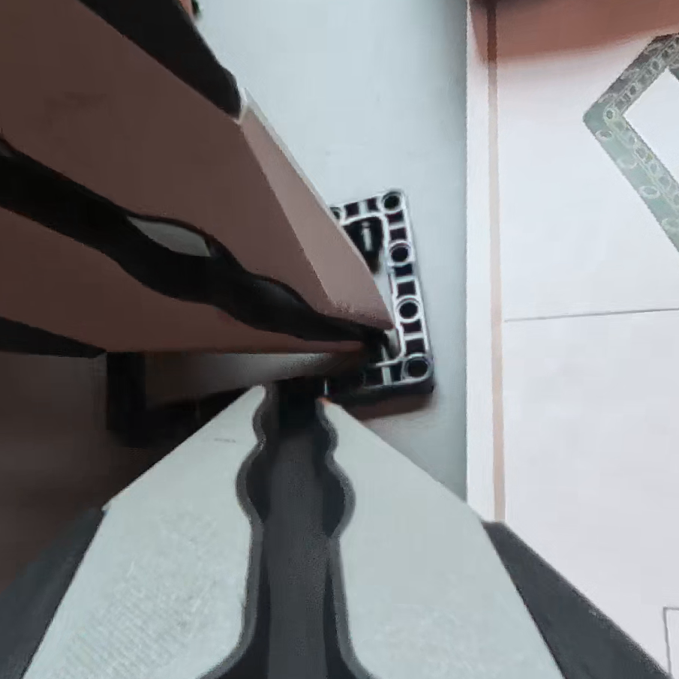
lens-to-spot at (114, 533) distance: 8.6 cm
lens-to-spot at (46, 27) distance: 9.8 cm
depth to the spot at (563, 643): 7.1 cm
the spot at (406, 530) / the spot at (563, 643) distance: 2.7 cm
Euclidean the spot at (46, 27)–the spot at (139, 515): 7.4 cm
the spot at (139, 515) camera distance: 9.0 cm
the spot at (34, 581) distance to camera: 7.6 cm
the spot at (34, 581) ↔ the spot at (114, 533) distance: 1.3 cm
